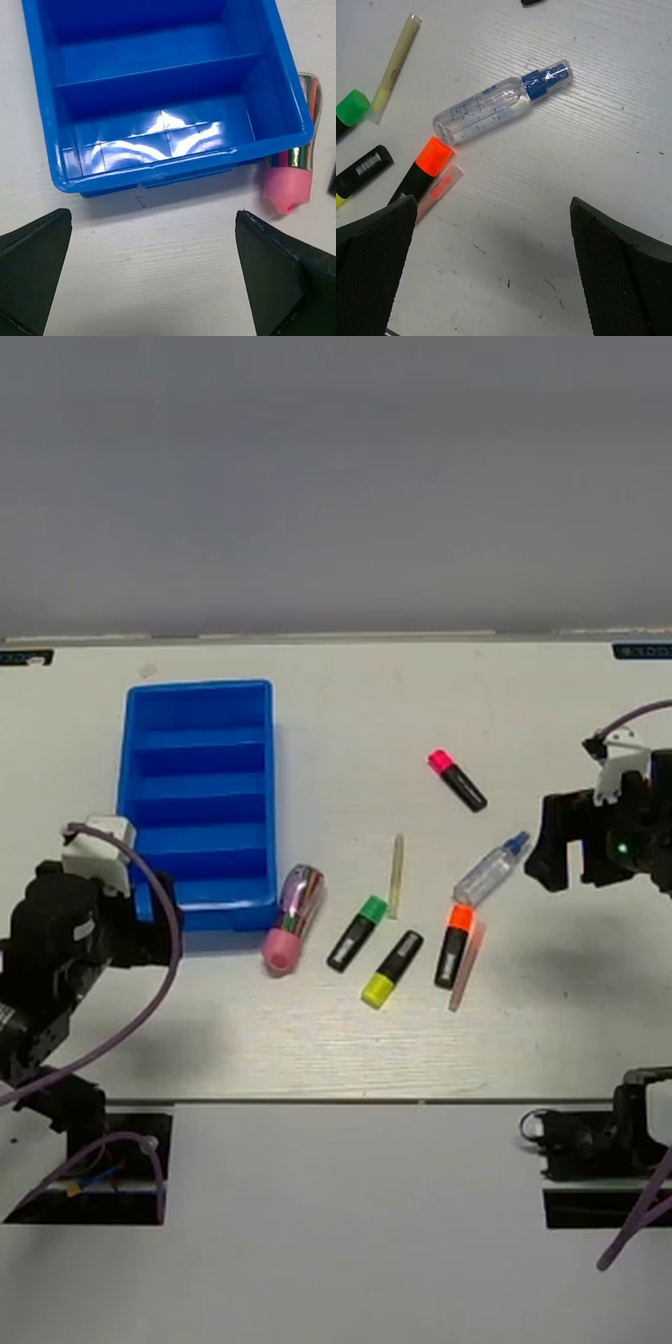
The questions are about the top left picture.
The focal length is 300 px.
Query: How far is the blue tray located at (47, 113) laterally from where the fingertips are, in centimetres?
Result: 8.1 to the left
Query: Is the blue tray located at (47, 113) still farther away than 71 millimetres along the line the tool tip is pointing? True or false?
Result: True.
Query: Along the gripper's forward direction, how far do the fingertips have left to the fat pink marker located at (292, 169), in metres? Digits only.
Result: 0.097
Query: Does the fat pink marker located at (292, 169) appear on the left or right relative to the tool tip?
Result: right
